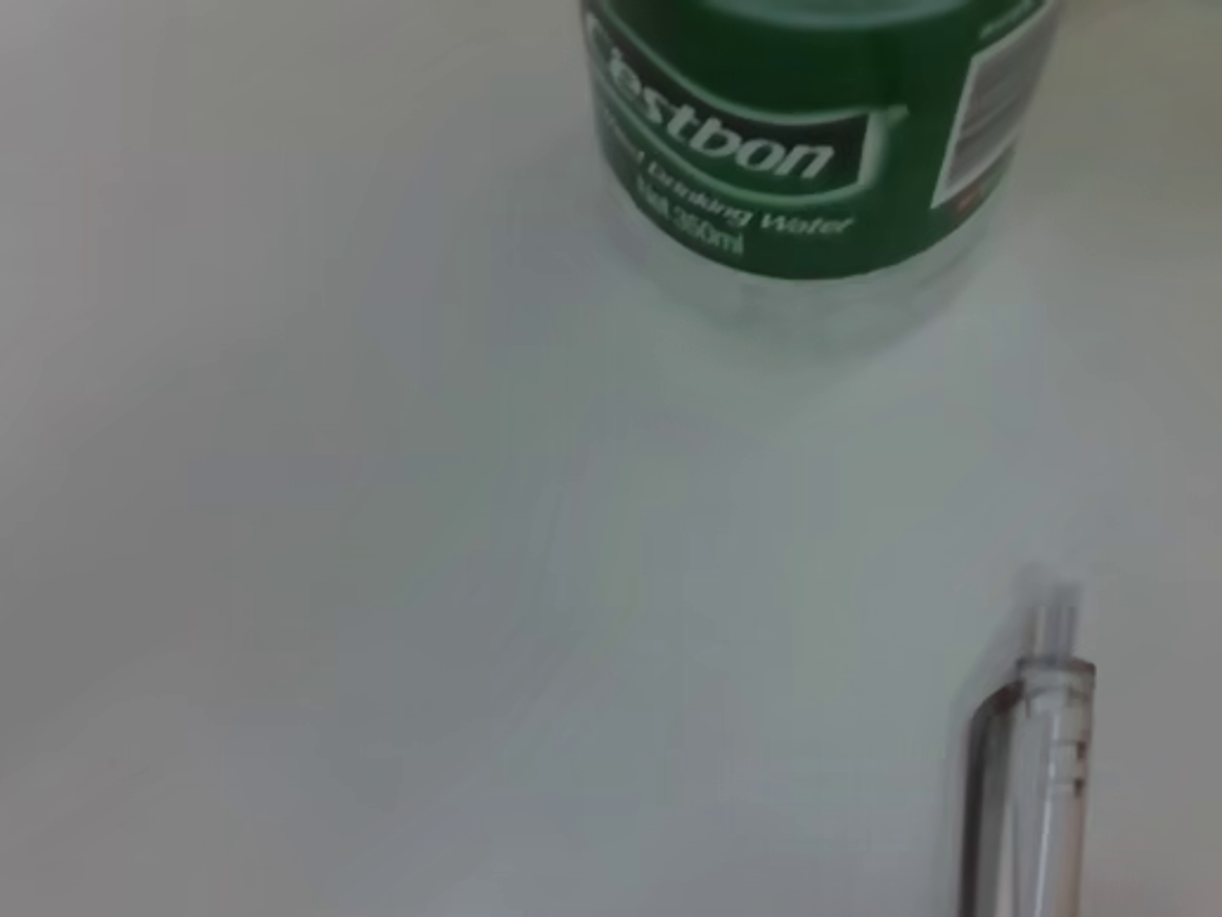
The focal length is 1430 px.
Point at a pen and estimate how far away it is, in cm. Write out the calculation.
Position in the image: (1028, 733)
Edge pixels: (963, 858), (1079, 866)
Size in pixels = sqrt((1079 - 963)^2 + (866 - 858)^2) = 116 px
Actual size ≈ 1.6 cm
Distance from the camera = focal length * actual size / size in pixels = 1430 * 1.6 / 116 = 19.7 cm
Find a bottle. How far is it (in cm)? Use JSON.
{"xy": [808, 152], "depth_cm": 16.7}
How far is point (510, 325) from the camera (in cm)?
22.5
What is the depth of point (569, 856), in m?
0.201
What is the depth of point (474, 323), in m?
0.225
